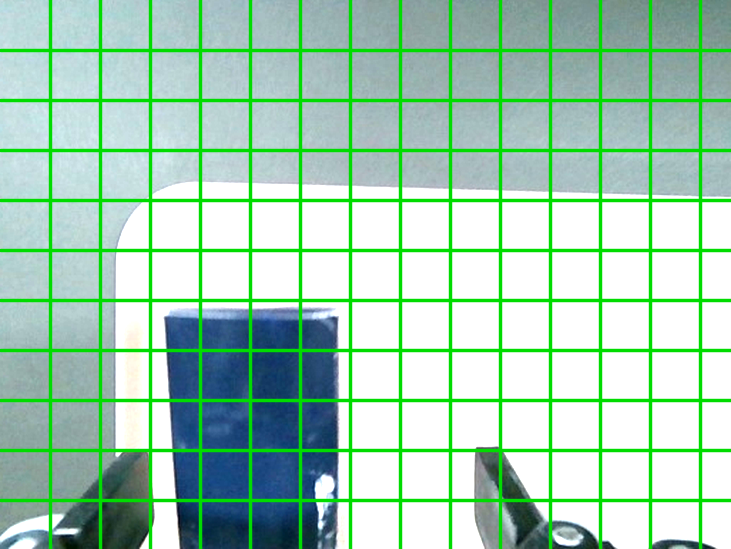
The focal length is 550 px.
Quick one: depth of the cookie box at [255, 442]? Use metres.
Approximately 0.170 m.
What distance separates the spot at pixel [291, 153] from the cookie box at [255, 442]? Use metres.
Approximately 0.132 m.
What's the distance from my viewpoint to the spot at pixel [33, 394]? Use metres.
Approximately 0.247 m.
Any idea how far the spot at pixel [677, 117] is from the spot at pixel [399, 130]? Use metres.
Approximately 0.129 m.
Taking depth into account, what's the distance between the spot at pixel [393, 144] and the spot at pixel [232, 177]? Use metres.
Approximately 0.074 m.
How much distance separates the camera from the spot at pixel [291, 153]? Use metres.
Approximately 0.247 m.
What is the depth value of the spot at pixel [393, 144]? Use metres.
Approximately 0.249 m.
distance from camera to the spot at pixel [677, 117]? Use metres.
Approximately 0.258 m.
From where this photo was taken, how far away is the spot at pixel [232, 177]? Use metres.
Approximately 0.247 m.
